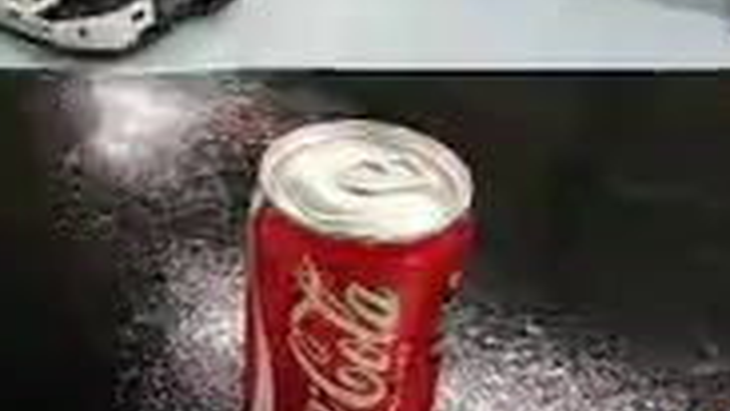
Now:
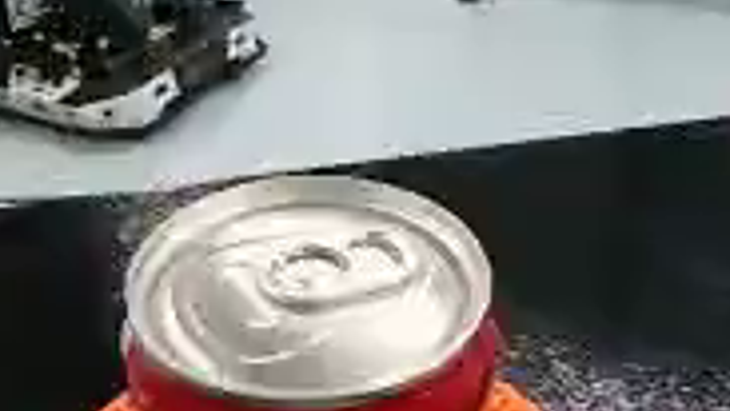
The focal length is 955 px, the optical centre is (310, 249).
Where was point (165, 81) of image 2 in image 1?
[143, 8]
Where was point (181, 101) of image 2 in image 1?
[157, 29]
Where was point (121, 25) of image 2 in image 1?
out of view
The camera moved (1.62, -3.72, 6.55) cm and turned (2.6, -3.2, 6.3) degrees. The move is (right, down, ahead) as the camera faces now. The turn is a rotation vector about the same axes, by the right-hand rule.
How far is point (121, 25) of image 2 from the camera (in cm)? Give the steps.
In image 1: out of view, so can't triangulate
Depth: about 221.3 cm
